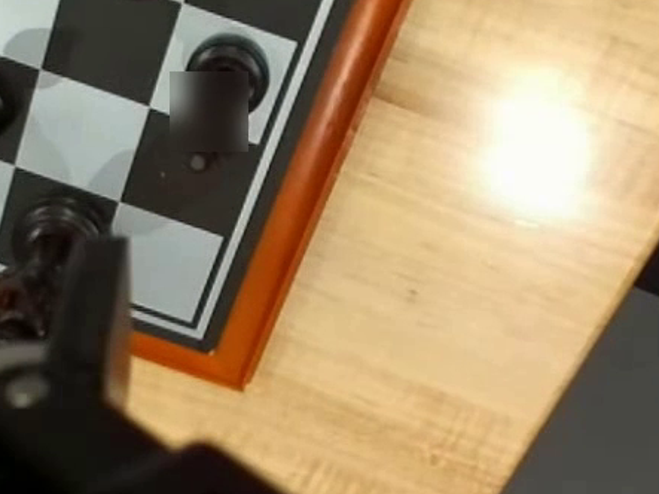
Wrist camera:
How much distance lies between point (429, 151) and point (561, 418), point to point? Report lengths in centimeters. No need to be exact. roughly 148cm
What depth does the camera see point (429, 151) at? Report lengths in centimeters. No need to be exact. About 40cm from the camera.
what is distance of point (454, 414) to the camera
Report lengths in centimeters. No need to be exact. Around 46cm.
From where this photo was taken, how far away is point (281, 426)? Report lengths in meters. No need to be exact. Roughly 0.47m.
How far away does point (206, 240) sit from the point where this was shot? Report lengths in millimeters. 394mm from the camera.
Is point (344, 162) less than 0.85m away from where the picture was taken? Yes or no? yes
